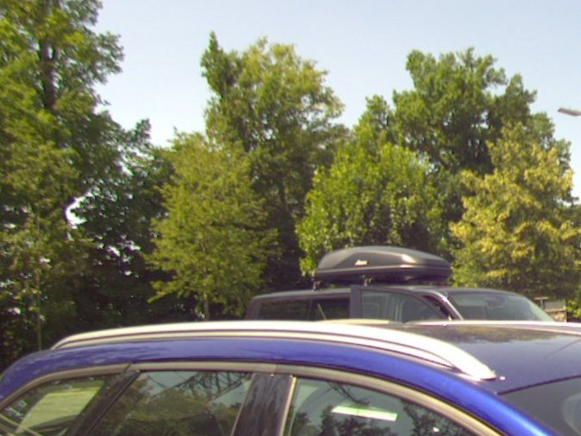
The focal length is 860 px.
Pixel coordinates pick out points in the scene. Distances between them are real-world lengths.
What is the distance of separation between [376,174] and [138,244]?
10.8 metres

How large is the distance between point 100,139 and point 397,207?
522 inches

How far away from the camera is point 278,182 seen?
51301 mm

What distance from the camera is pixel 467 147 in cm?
7154

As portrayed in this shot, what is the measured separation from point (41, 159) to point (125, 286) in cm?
1014

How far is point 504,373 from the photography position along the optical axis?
2.45 meters

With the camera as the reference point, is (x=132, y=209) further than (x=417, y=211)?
Yes

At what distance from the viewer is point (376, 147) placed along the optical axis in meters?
37.7

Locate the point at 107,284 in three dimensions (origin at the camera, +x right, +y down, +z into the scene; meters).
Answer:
(-7.68, 2.95, 40.22)

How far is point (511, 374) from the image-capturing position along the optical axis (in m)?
2.38

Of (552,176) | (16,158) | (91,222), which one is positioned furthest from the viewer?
(91,222)

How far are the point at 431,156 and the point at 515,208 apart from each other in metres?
49.6

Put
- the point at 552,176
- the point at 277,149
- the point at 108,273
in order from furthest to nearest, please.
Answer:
the point at 277,149
the point at 108,273
the point at 552,176

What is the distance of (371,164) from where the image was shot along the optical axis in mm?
37522

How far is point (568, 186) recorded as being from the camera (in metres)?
23.3

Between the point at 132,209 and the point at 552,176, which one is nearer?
the point at 552,176

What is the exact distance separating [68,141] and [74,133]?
46 cm

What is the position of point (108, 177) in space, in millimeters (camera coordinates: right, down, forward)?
(-8129, -1722, 43673)

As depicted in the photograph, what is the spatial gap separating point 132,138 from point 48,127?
37.1 feet

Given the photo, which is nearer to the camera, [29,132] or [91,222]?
[29,132]

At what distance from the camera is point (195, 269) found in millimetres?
33838

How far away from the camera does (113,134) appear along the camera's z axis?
46.5 m

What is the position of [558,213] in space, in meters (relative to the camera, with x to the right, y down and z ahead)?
(7.51, -0.19, 23.48)
